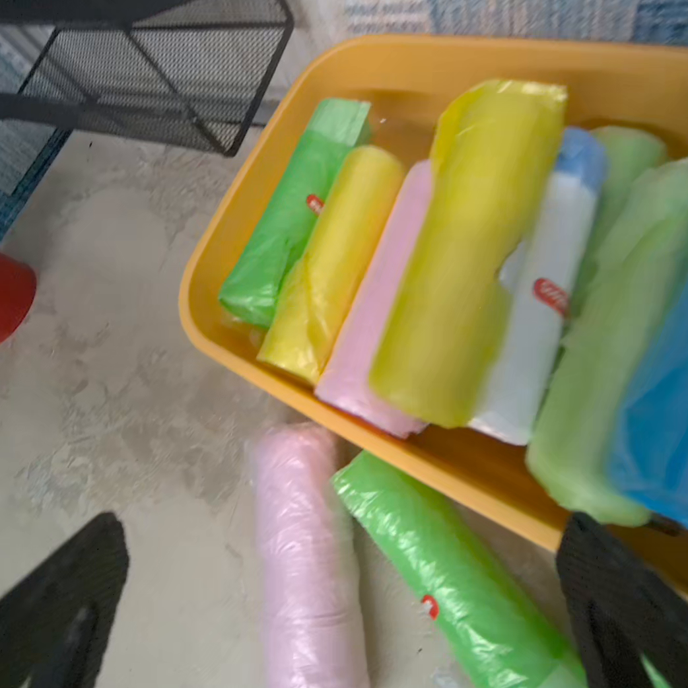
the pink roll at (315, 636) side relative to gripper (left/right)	Left
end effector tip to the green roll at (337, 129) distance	24.3 cm
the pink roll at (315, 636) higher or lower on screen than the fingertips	Lower
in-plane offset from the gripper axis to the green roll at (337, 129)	0.4 cm to the left, then 4.9 cm up
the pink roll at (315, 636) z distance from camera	22.0 cm
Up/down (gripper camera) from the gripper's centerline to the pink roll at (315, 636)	Down
